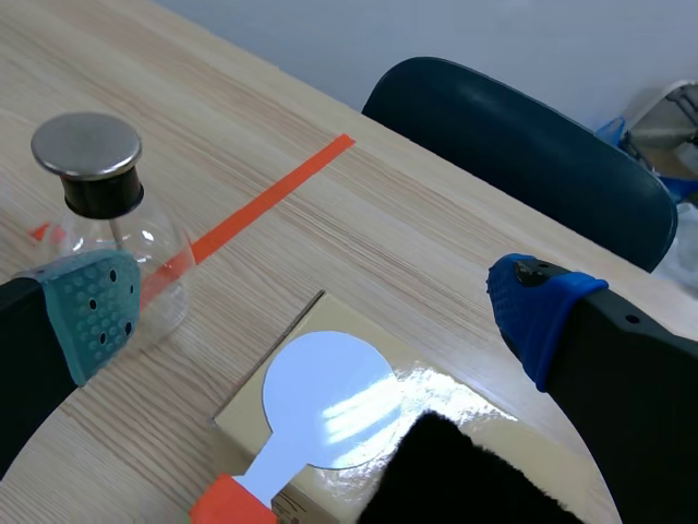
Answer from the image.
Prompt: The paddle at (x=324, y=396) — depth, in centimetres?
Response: Close to 20.8 centimetres.

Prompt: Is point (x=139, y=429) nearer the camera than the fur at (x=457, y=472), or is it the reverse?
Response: The nearer one is the fur at (x=457, y=472).

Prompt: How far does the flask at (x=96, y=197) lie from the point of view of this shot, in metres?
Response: The depth is 0.221 metres.

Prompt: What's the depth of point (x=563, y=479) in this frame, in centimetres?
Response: 20.8 centimetres.

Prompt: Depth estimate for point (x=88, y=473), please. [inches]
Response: About 10.0 inches.

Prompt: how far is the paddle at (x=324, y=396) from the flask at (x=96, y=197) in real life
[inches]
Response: I'd say 6.2 inches.

